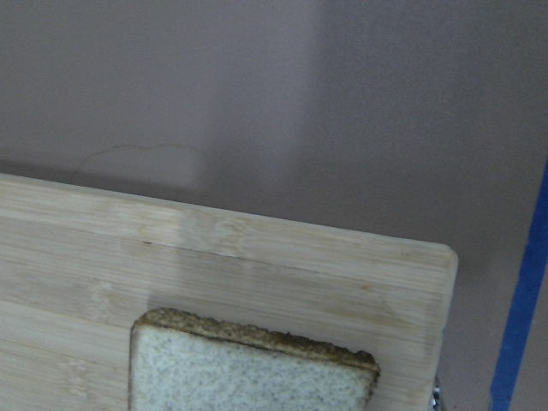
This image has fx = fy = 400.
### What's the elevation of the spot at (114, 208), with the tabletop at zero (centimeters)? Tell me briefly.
Relative to the tabletop, the height of the spot at (114, 208) is 1.7cm.

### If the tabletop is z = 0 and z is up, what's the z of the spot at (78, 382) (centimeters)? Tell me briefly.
Measured up from the tabletop, the spot at (78, 382) is at 1.7cm.

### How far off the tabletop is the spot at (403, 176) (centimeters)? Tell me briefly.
Relative to the tabletop, the height of the spot at (403, 176) is 0.0cm.

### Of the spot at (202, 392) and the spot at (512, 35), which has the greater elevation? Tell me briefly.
Of the spot at (202, 392) and the spot at (512, 35), the spot at (202, 392) is higher.

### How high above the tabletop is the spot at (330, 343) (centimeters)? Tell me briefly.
Measured up from the tabletop, the spot at (330, 343) is at 1.8cm.

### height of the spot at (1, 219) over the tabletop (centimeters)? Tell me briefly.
Measured up from the tabletop, the spot at (1, 219) is at 1.7cm.

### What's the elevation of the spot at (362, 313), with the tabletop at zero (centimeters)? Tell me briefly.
The spot at (362, 313) is 1.7cm above the tabletop.

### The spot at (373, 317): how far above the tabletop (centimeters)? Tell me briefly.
Measured up from the tabletop, the spot at (373, 317) is at 1.7cm.

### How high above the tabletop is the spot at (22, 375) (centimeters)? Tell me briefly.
Measured up from the tabletop, the spot at (22, 375) is at 1.7cm.

